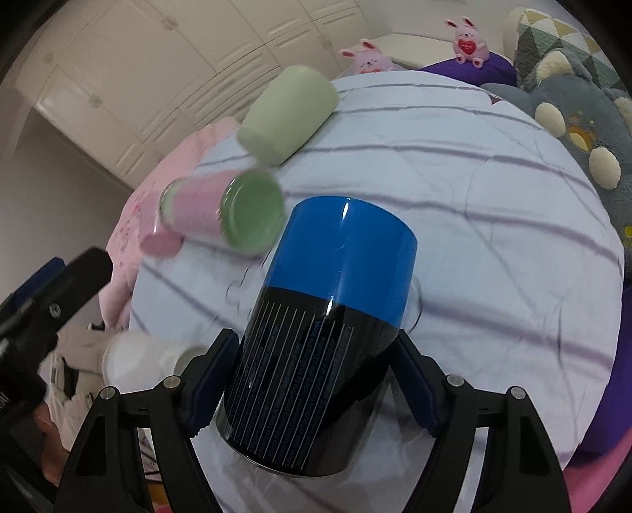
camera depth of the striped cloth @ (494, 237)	113mm
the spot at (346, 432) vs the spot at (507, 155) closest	The spot at (346, 432)
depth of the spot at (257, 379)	84mm
